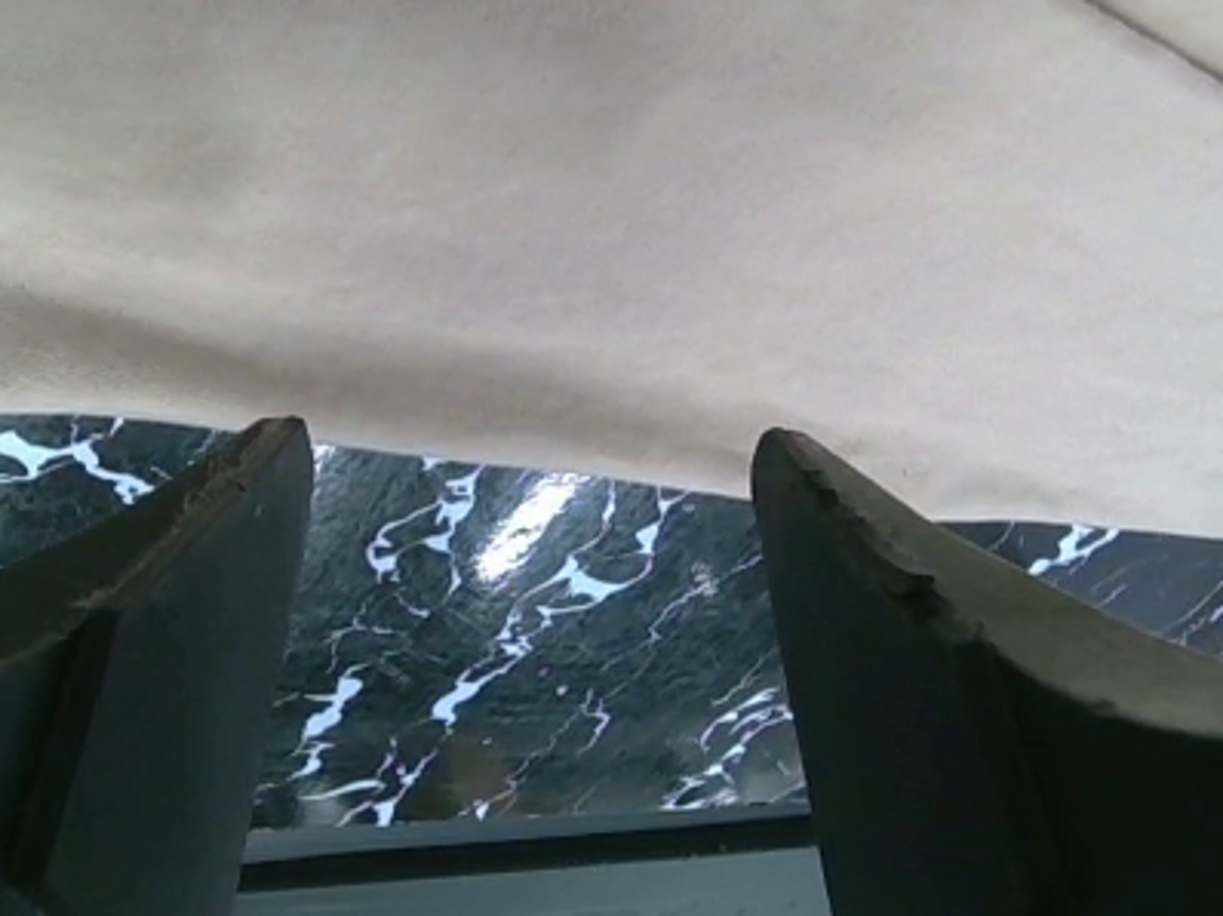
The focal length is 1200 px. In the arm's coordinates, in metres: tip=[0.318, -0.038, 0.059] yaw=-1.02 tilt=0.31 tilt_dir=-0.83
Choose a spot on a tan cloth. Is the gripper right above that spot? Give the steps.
Tan cloth: at (613, 7)
Going straight down, the gripper lands at: (441, 207)
Offset right in the picture ≈ 0.023 m
Offset up in the picture ≈ 0.033 m
Picture right, in the arm's axes = (cos(yaw), sin(yaw)) = (cos(-1.02), sin(-1.02)) = (0.523, -0.852)
Picture up, in the arm's axes = (-sin(yaw), cos(yaw)) = (0.852, 0.523)
Move = offset right × picture right + offset up × picture up = 0.023 × (0.523, -0.852) + 0.033 × (0.852, 0.523) = (0.040, -0.002) m
Goal = tip + move = (0.318, -0.038) + (0.040, -0.002) = (0.358, -0.040) m
Length of the move = √(0.040² + (-0.002)²) = 0.040 m
Lined up (within 0.02 m)? 0.040 ≥ 0.02, so no
